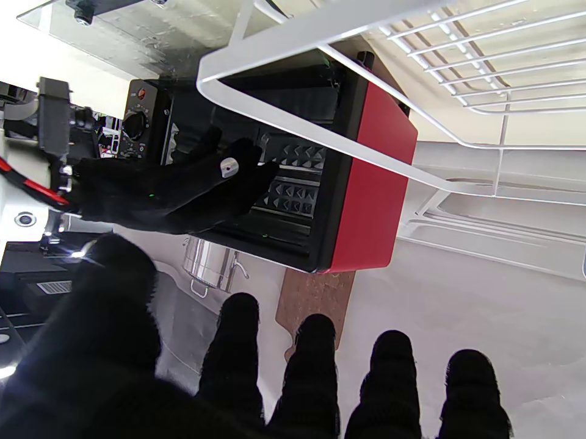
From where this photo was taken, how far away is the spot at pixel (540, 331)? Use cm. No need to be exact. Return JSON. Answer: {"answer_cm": 43}
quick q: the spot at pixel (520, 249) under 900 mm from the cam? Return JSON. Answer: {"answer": true}
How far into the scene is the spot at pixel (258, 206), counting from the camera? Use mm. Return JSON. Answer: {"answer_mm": 331}
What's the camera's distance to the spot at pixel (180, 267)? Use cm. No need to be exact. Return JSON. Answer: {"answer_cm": 90}
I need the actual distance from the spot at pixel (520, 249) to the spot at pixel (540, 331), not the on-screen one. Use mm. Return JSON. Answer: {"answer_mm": 113}
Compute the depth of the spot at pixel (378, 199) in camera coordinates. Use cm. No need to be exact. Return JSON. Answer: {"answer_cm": 32}
